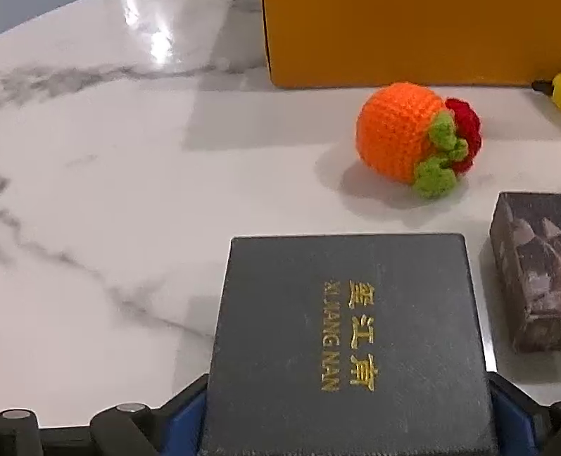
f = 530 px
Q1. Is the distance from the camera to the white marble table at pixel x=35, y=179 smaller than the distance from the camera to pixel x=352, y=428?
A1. nope

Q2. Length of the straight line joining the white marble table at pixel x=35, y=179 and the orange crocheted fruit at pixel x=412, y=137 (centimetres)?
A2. I get 19.3 centimetres.

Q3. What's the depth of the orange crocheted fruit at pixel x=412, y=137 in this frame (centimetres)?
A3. Estimated at 19.7 centimetres.

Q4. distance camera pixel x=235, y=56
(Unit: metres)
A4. I'd say 0.328 metres.

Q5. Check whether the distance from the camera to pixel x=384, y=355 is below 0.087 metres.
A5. nope

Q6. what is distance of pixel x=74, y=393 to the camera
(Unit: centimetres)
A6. Approximately 16.9 centimetres.

